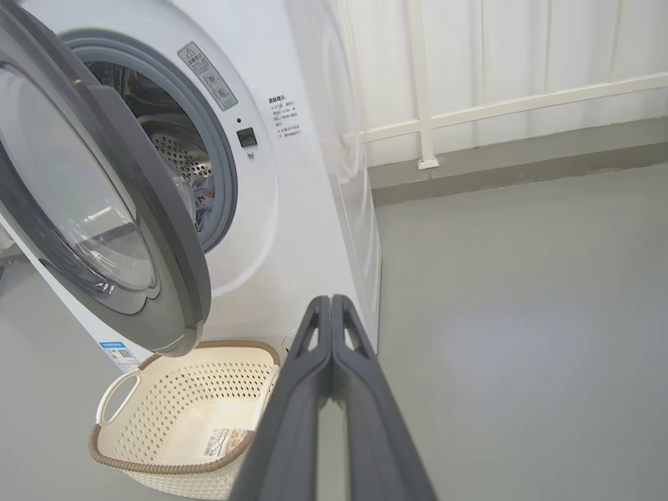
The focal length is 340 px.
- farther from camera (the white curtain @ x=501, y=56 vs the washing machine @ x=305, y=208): The white curtain
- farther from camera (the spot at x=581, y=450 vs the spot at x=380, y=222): The spot at x=380, y=222
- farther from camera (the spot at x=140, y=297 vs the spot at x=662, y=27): The spot at x=662, y=27
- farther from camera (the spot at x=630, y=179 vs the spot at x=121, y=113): The spot at x=630, y=179
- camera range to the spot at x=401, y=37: 101.5 centimeters
